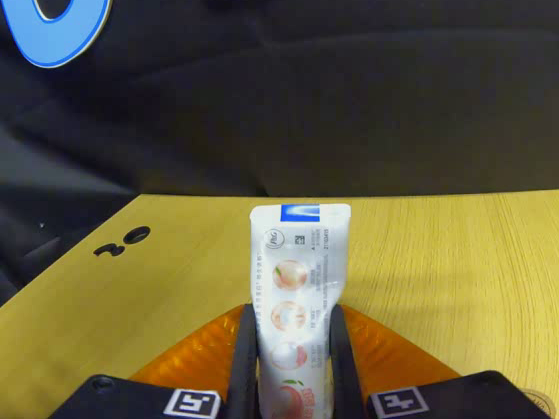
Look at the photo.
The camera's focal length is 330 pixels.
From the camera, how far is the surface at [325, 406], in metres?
0.120

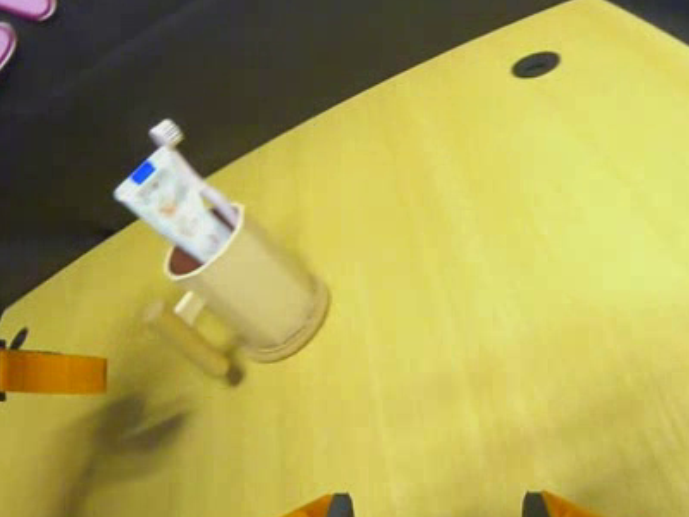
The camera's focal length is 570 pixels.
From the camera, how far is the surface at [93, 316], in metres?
0.651

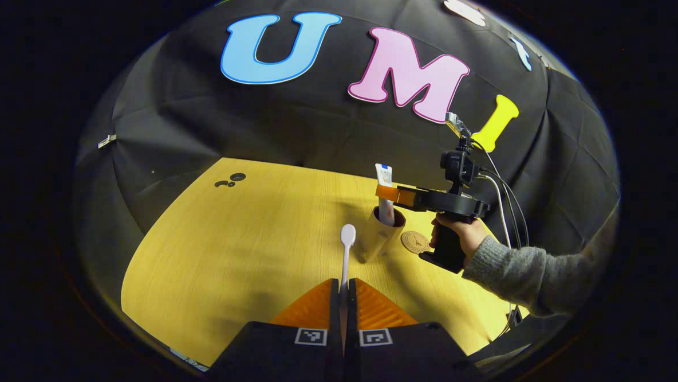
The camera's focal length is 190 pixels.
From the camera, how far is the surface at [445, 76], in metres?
0.386

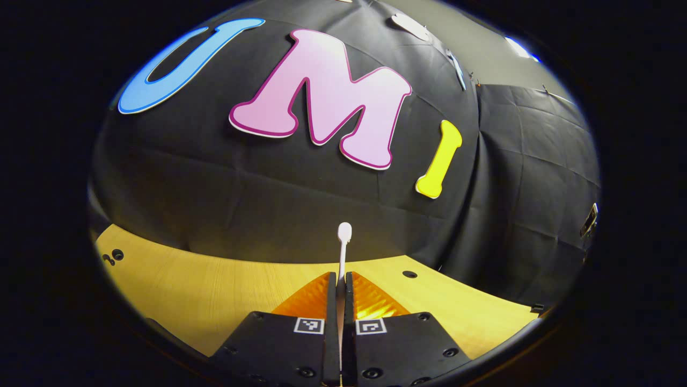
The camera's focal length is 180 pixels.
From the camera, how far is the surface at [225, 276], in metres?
0.251

